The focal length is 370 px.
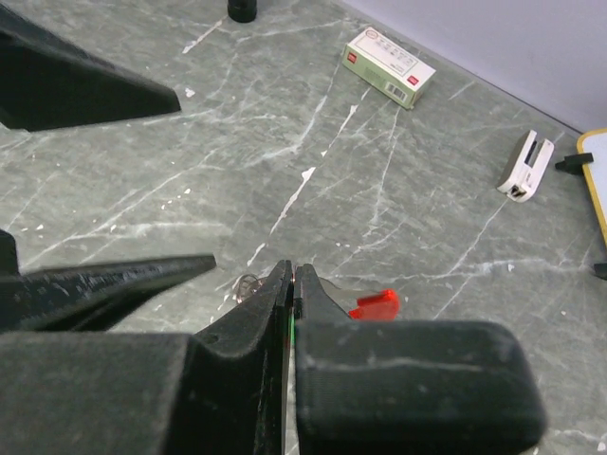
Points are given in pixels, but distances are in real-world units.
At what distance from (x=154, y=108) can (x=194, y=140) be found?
253mm

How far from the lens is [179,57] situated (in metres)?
0.473

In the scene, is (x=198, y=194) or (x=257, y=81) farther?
(x=257, y=81)

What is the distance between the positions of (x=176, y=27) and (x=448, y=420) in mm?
572

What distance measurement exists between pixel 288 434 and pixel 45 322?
0.255ft

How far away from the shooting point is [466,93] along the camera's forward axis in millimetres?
536

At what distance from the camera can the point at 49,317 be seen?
0.108 metres

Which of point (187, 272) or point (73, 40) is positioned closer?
point (187, 272)

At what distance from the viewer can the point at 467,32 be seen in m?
0.537

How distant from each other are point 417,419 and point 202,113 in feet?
1.521

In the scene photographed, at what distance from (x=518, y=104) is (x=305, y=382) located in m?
0.628

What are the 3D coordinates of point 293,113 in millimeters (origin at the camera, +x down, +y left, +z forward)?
(-140, 21, 468)

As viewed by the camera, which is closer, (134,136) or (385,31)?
(134,136)

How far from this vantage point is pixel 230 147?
435 mm

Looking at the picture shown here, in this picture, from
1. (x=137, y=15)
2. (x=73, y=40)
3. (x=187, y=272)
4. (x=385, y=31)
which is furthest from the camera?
(x=385, y=31)

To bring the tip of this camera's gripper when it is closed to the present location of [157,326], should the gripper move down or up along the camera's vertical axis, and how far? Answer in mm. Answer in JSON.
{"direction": "down", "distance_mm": 78}

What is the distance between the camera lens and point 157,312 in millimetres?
351

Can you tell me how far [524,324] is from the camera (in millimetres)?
410

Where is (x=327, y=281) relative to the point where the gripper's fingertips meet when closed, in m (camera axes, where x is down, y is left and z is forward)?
(0.042, -0.021, 0.242)

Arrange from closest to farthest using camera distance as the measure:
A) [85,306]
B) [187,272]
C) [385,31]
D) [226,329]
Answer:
1. [226,329]
2. [85,306]
3. [187,272]
4. [385,31]

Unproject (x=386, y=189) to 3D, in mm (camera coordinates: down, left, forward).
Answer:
(-43, -91, 448)

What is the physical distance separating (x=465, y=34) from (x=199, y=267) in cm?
55.7

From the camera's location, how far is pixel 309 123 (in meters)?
0.467

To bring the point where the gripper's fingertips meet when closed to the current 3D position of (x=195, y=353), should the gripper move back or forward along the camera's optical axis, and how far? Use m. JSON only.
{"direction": "back", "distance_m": 0.116}

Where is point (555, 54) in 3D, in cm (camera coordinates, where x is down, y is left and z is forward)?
(-23.2, -33.3, 50.2)

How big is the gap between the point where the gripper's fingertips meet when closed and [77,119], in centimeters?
13.1

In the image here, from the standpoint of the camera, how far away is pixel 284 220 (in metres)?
0.410
